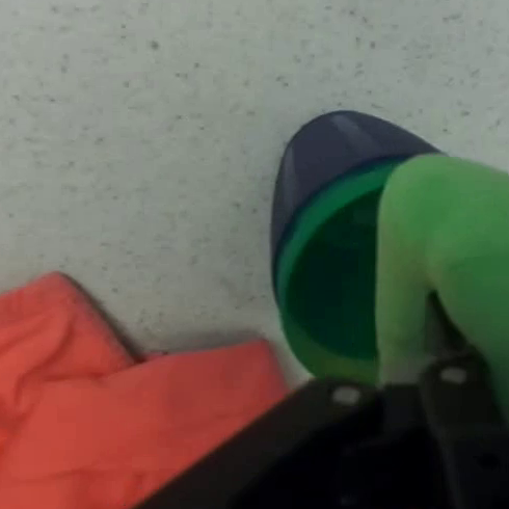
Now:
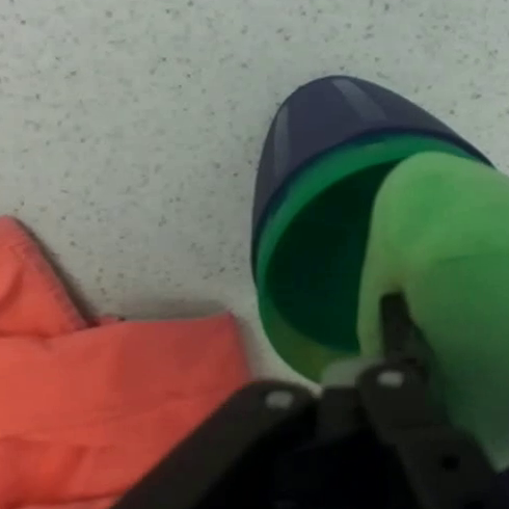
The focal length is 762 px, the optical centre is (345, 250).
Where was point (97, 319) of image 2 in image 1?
[143, 356]
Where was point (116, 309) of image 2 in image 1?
[160, 345]
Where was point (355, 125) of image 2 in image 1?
[352, 157]
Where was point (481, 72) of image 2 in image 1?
[467, 91]
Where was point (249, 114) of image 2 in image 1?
[260, 156]
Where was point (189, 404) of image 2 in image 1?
[235, 425]
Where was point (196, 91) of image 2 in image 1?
[210, 141]
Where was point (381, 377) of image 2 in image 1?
on the gripper
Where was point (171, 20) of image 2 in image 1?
[181, 81]
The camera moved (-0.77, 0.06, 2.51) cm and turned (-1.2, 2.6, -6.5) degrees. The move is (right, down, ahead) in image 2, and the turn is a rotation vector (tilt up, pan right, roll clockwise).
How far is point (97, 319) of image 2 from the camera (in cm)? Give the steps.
Same point in image 1: (143, 356)
Lens distortion: small
With the camera's turn undone = (143, 356) rotated by (1.2, -2.6, 6.5) degrees = (96, 315)
Shift in y = 315 - 319 = -4 px, too small to triangulate
Depth by eye ≈ 30.5 cm
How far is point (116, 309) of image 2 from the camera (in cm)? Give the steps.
Same point in image 1: (160, 345)
Lens distortion: small
With the camera's turn undone = (160, 345) rotated by (1.2, -2.6, 6.5) degrees = (115, 306)
Shift in y = 306 - 309 = -3 px, too small to triangulate
Depth by eye ≈ 30.5 cm
